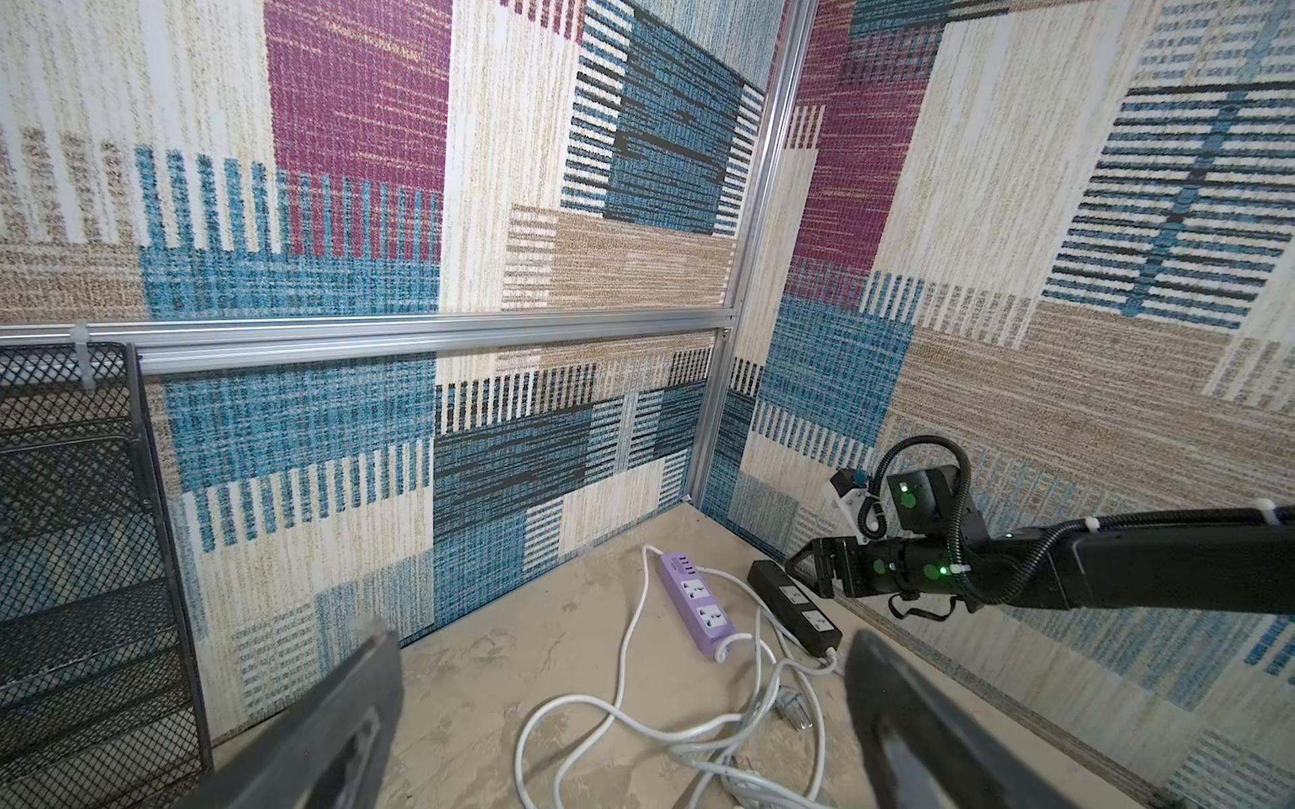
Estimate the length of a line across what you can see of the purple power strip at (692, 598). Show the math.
True size ~ 15.5 cm
Edge pixels: (667, 553), (718, 643)
Size in the image = sqrt((718 - 667)**2 + (643 - 553)**2) = 103 px
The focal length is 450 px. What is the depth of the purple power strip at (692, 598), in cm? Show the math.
Depth = focal length * true size / size in the image = 450 * 15.5 / 103 = 67.7 cm
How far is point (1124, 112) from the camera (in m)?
0.502
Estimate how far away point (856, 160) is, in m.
0.694
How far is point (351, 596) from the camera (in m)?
0.490
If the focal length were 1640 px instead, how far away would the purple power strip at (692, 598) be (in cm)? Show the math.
Depth = focal length * true size / size in the image = 1640 * 15.5 / 103 = 246.8 cm
